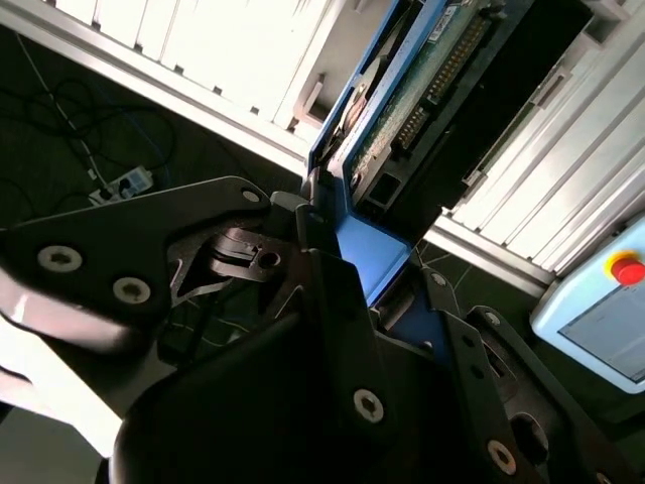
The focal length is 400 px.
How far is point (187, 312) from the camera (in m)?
1.57
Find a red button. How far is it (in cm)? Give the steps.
Position in the image: (628, 269)
Opposite edges: (627, 257), (627, 284)
Size in pixels = 284 - 257 = 27 px
Actual size: about 2.9 cm
Depth = focal length * actual size / size in pixels = 400 * 2.9 / 27 = 43.0 cm
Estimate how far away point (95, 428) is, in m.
0.07
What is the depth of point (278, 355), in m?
0.07
